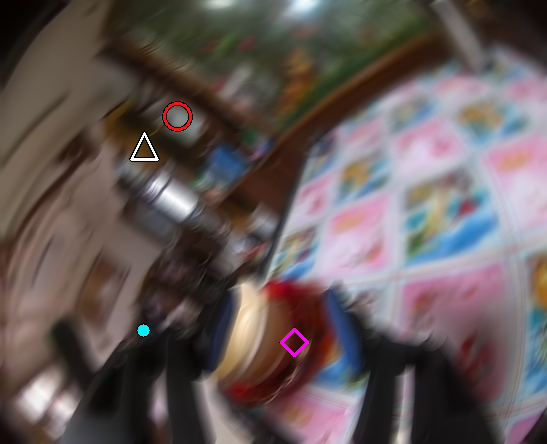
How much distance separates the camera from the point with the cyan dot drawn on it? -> 3.49 meters
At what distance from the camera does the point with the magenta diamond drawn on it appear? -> 0.24 meters
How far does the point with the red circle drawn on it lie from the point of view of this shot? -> 3.71 meters
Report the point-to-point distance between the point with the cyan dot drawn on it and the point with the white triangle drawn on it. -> 3.78 meters
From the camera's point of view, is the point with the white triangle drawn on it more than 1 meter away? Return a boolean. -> True
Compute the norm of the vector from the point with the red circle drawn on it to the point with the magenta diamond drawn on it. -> 4.97 meters
